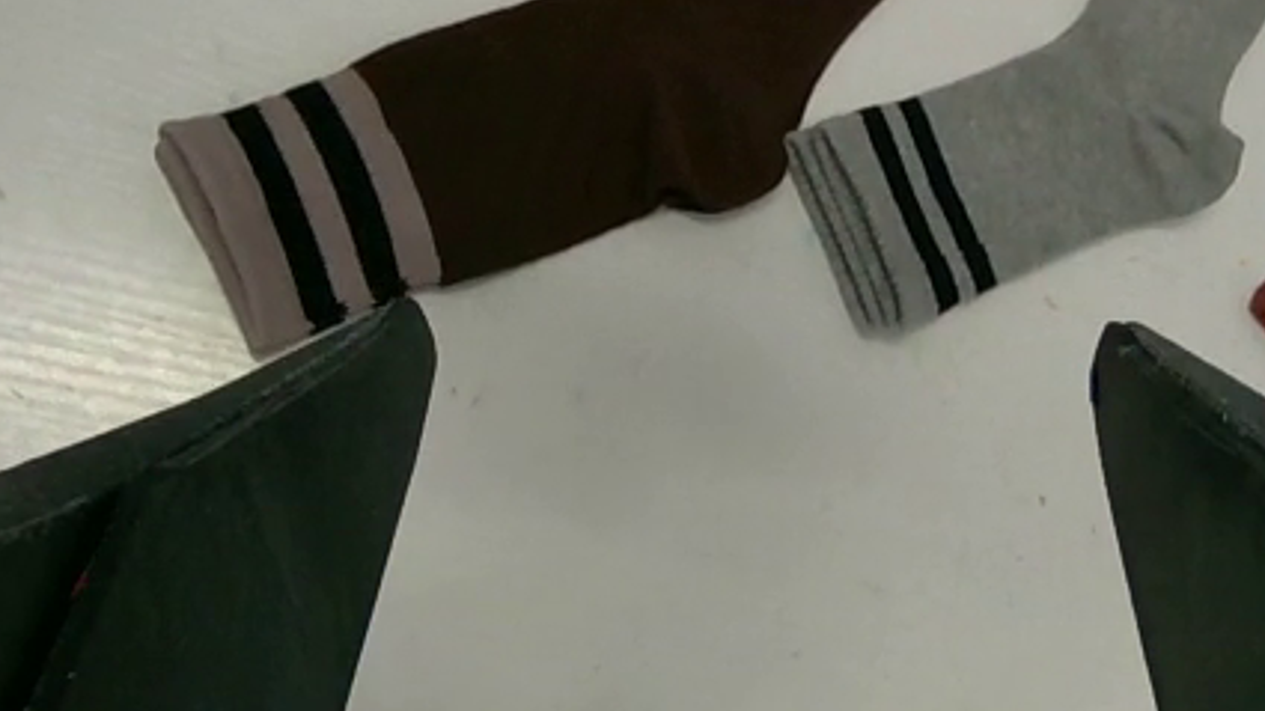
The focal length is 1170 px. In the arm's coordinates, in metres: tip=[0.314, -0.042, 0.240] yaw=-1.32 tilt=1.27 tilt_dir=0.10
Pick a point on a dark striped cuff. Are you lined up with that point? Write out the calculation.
Dark striped cuff: at (296, 194)
Spot straight below the gripper: (449, 501)
Offset right in the picture ≈ -0.055 m
Offset up in the picture ≈ 0.083 m
Picture right, in the arm's axes = (cos(yaw), sin(yaw)) = (cos(-1.32), sin(-1.32)) = (0.248, -0.969)
Picture up, in the arm's axes = (-sin(yaw), cos(yaw)) = (0.969, 0.248)
Move = offset right · picture right + offset up · picture up = -0.055 · (0.248, -0.969) + 0.083 · (0.969, 0.248) = (0.067, 0.074) m
Goal = tip + move = (0.314, -0.042) + (0.067, 0.074) = (0.381, 0.032) m
Distance to move = √(0.067² + 0.074²) = 0.100 m
Lined up (within 0.02 m)? 0.100 ≥ 0.02, so no
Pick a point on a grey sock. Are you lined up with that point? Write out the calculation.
Grey sock: at (959, 188)
Spot straight below the gripper: (449, 501)
Offset right in the picture ≈ 0.173 m
Offset up in the picture ≈ 0.124 m
Picture right, in the arm's axes = (cos(yaw), sin(yaw)) = (cos(-1.32), sin(-1.32)) = (0.248, -0.969)
Picture up, in the arm's axes = (-sin(yaw), cos(yaw)) = (0.969, 0.248)
Move = offset right · picture right + offset up · picture up = 0.173 · (0.248, -0.969) + 0.124 · (0.969, 0.248) = (0.163, -0.137) m
Goal = tip + move = (0.314, -0.042) + (0.163, -0.137) = (0.477, -0.179) m
Distance to move = √(0.163² + (-0.137)²) = 0.213 m
Lined up (within 0.02 m)? 0.213 ≥ 0.02, so no
